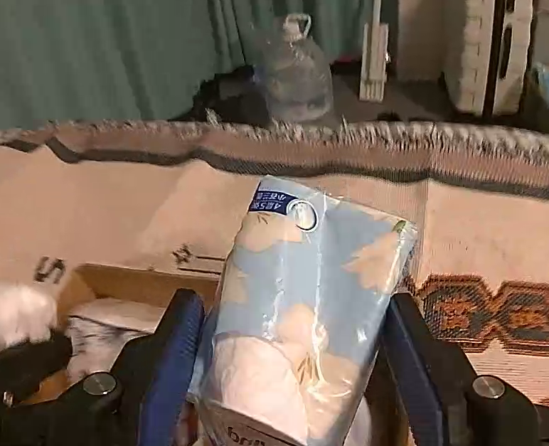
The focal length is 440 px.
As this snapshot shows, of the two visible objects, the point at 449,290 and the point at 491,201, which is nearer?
the point at 449,290

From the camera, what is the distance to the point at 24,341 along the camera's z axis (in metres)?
0.145

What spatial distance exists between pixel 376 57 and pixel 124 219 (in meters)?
1.655

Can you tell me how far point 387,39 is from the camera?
183.3 centimetres

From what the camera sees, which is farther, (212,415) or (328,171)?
(328,171)

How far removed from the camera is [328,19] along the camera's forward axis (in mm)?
1900

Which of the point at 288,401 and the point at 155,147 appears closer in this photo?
the point at 288,401

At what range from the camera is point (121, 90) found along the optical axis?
143.0cm

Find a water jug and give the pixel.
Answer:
[294, 73]

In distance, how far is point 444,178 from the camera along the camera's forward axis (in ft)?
1.323

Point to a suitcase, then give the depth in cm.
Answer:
[491, 38], 132.6 cm

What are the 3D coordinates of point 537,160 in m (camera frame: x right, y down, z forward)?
(0.283, -0.063, 0.408)

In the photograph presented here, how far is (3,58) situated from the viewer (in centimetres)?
92.6

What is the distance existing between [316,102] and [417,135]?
1.155 metres

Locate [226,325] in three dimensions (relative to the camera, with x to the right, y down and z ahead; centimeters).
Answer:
(-1.2, 2.6, 10.9)

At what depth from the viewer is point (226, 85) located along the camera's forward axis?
1.938 meters

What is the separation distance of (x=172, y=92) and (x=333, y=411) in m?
1.801

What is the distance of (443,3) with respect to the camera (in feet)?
5.371

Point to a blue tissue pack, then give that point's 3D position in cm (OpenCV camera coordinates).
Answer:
(308, 307), at (0.8, 2.2, 11.0)

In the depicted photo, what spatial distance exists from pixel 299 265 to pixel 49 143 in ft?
1.716
